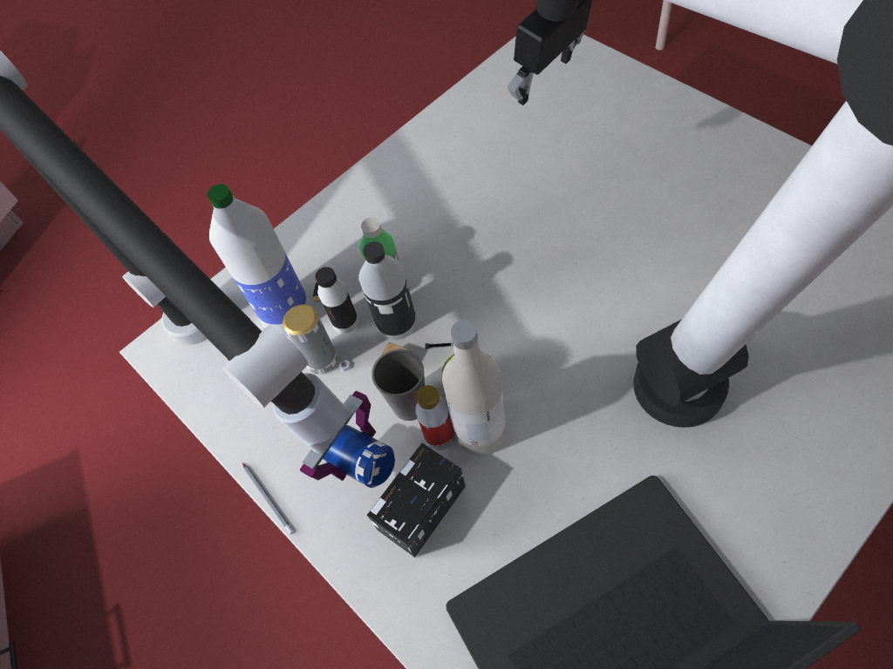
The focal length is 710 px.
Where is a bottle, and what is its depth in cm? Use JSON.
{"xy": [473, 394], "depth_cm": 88.9}
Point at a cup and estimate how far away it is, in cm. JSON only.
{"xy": [399, 379], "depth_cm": 109.1}
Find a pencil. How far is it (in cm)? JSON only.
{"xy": [268, 499], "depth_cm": 105.2}
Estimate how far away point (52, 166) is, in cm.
82.4
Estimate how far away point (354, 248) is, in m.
1.281
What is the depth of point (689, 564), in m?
0.939
